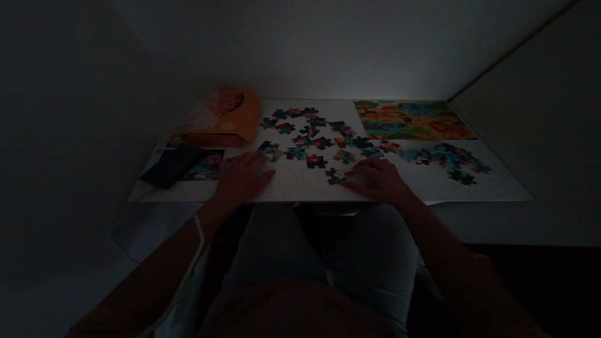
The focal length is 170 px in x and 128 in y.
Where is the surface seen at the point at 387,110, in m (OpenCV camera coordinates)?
(0.270, -0.244, 0.580)

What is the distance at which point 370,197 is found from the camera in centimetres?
39.2

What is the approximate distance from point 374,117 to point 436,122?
182 millimetres

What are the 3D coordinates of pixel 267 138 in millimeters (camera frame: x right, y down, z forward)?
(-93, -110, 467)

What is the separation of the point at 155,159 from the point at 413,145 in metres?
0.665

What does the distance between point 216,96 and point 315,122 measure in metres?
0.281

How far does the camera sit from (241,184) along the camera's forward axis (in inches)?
13.62

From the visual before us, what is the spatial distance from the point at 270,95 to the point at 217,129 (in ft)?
0.884

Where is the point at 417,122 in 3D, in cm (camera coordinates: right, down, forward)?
(34.4, -18.5, 56.0)

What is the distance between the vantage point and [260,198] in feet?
1.184

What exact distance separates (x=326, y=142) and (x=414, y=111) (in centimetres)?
34.0

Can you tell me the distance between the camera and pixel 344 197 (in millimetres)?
391

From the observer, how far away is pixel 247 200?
0.350 metres

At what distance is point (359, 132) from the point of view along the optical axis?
20.24 inches

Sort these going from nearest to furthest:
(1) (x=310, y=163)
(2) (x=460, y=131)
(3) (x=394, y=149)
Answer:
(1) (x=310, y=163), (3) (x=394, y=149), (2) (x=460, y=131)

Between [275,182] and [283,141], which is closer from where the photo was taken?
[275,182]

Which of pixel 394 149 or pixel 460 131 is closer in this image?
pixel 394 149

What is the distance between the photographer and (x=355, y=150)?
0.473 m

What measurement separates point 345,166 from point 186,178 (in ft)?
1.243

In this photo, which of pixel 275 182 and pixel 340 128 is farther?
pixel 340 128

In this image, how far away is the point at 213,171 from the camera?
0.390m

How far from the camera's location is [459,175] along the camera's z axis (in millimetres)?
465

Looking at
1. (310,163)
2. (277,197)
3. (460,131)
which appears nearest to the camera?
(277,197)
